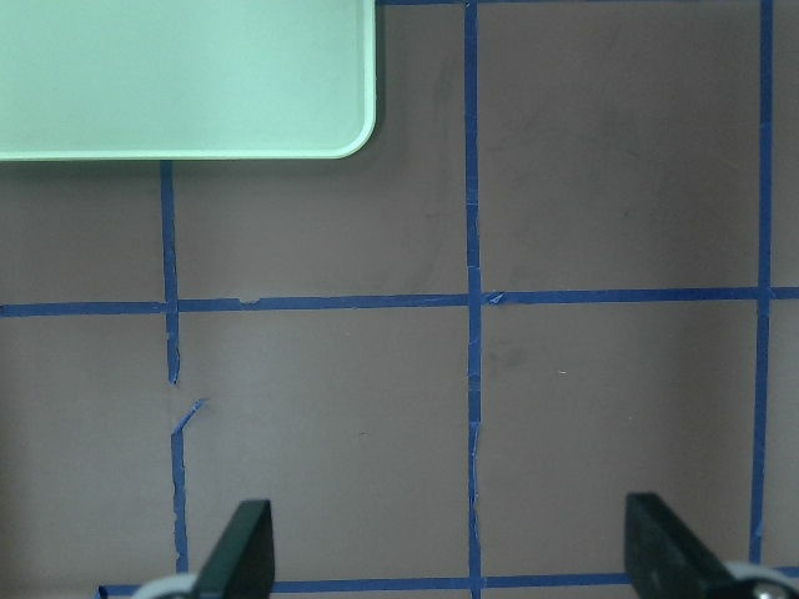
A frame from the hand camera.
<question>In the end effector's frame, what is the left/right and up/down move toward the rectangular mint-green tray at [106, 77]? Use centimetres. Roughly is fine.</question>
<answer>Aligning the claw with the rectangular mint-green tray at [106, 77] in the end effector's frame takes 24 centimetres left and 20 centimetres up.</answer>
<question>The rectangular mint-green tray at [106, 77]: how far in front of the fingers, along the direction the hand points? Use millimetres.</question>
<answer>The forward offset of the rectangular mint-green tray at [106, 77] from the gripper's fingertips along the tool axis is 307 millimetres.</answer>
